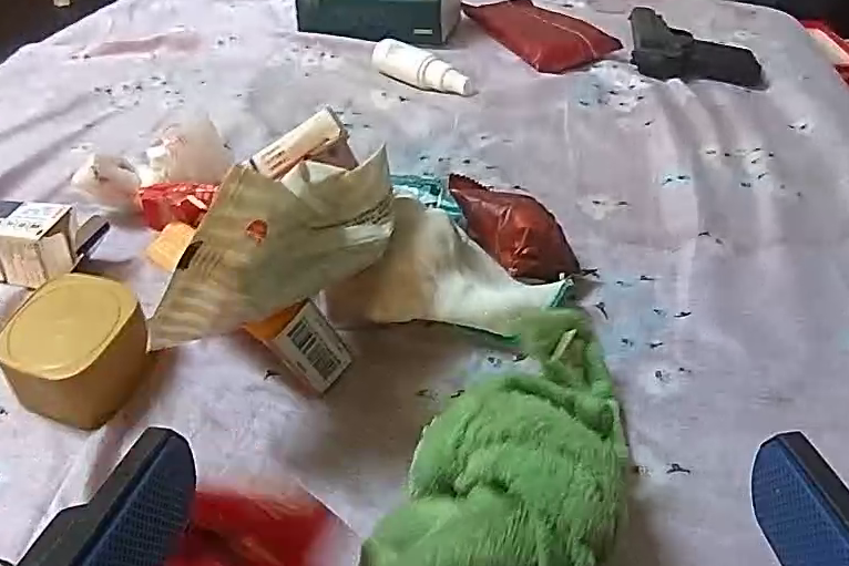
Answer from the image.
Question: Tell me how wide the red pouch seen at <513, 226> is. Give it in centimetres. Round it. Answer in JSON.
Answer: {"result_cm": 3}

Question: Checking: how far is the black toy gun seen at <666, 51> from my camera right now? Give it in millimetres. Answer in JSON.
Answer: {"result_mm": 558}

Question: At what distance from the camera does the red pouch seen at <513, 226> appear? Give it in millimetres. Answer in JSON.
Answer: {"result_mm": 321}

